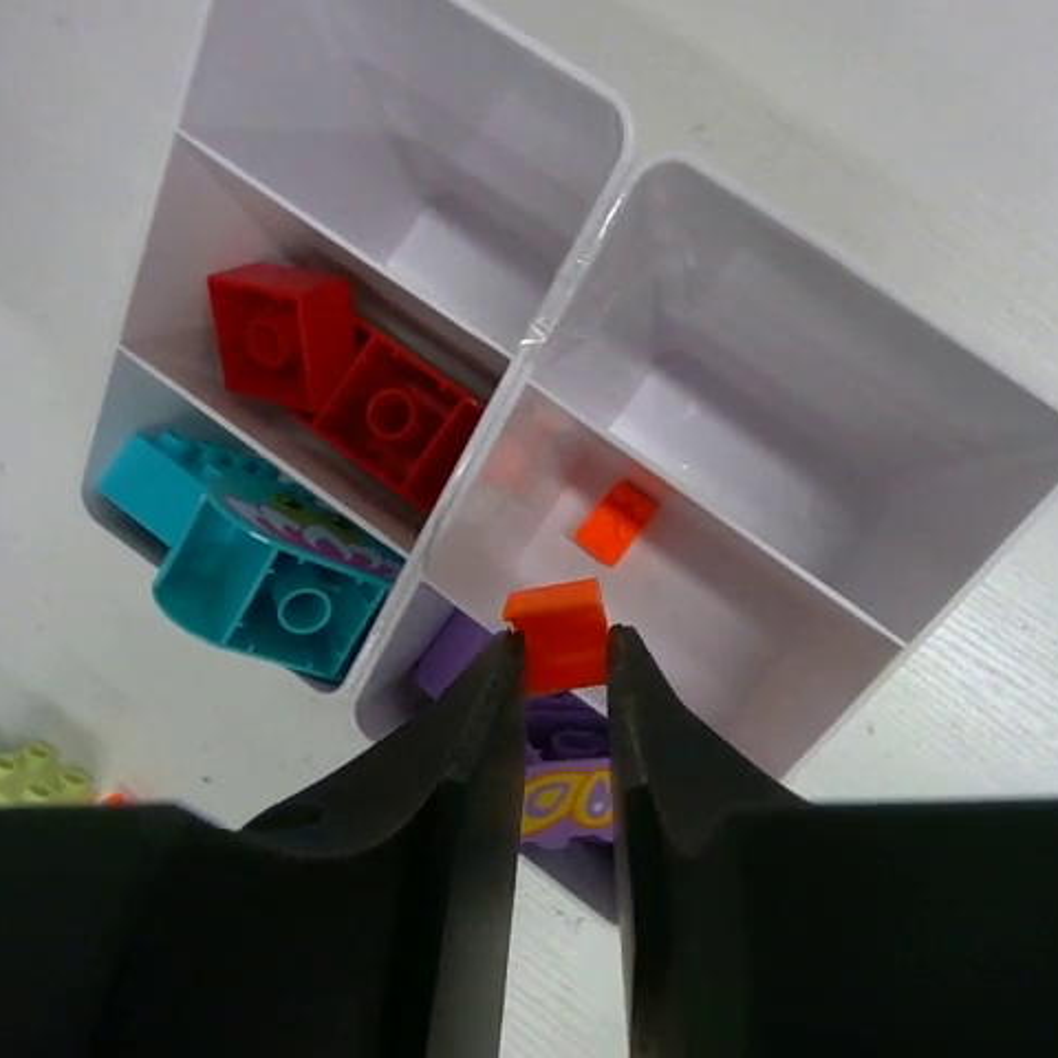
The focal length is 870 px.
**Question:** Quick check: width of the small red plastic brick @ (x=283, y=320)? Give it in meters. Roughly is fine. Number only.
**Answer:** 0.04

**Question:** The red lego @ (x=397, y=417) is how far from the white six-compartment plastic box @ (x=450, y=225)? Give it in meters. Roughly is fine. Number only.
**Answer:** 0.10

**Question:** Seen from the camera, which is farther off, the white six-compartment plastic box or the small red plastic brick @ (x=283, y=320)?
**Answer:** white six-compartment plastic box

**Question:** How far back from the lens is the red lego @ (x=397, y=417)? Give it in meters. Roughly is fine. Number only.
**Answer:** 0.23

